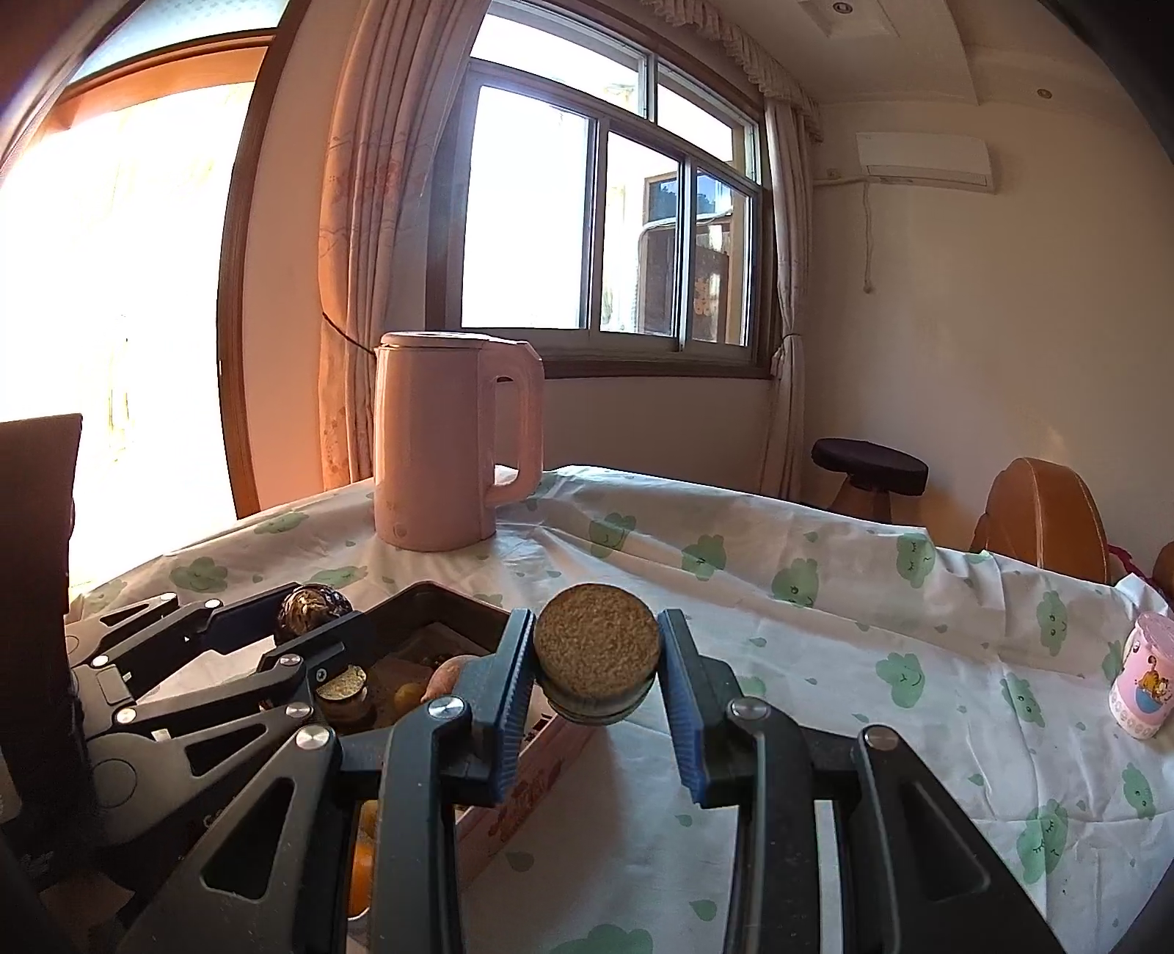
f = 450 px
Question: the small cork-lidded jar @ (596, 641) how wide
[A] 29 mm
[B] 19 mm
Answer: [A]

Question: closest to cam between the stool and the small cork-lidded jar @ (596, 641)?
[A] the stool
[B] the small cork-lidded jar
Answer: [B]

Question: I'd like to know the distance between the stool @ (878, 472) and the small cork-lidded jar @ (596, 641).
[A] 2012 mm
[B] 964 mm
[C] 462 mm
Answer: [A]

